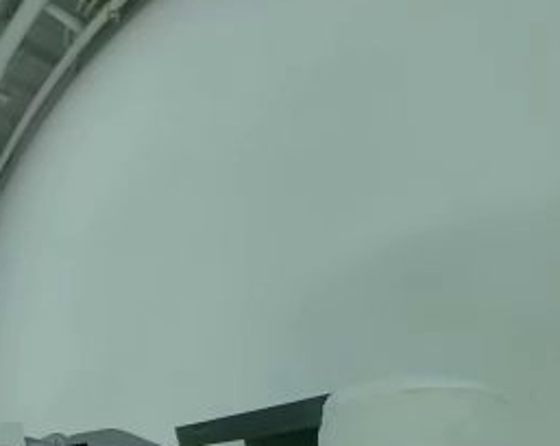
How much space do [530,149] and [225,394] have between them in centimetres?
42.6

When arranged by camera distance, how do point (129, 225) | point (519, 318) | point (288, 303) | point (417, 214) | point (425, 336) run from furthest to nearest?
point (129, 225) → point (288, 303) → point (417, 214) → point (425, 336) → point (519, 318)

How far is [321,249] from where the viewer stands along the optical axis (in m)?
0.357

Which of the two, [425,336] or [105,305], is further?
[105,305]

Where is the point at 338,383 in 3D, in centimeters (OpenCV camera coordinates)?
(4.9, 15.2, 28.8)

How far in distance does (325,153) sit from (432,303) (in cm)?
22.2

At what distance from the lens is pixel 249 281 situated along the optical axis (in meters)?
0.402

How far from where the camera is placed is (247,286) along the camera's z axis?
402 millimetres

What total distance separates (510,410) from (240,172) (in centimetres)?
43.2

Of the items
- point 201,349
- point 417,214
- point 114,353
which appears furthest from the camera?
point 114,353

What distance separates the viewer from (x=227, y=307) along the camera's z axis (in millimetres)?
410

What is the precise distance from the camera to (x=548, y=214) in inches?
9.10

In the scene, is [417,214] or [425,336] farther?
[417,214]

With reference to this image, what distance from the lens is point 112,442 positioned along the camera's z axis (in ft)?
0.750

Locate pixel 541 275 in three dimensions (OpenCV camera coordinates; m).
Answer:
(0.213, 0.031, 0.215)

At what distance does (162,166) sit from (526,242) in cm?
58.5

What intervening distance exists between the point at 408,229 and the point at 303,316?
0.459 ft

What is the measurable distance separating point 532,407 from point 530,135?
26.2 cm

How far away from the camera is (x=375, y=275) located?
30.7 cm

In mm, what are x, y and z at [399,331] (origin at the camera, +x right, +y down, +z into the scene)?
(104, 95, 272)

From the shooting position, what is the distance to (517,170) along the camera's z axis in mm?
263

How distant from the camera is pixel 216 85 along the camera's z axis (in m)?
0.628

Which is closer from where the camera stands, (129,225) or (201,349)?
(201,349)
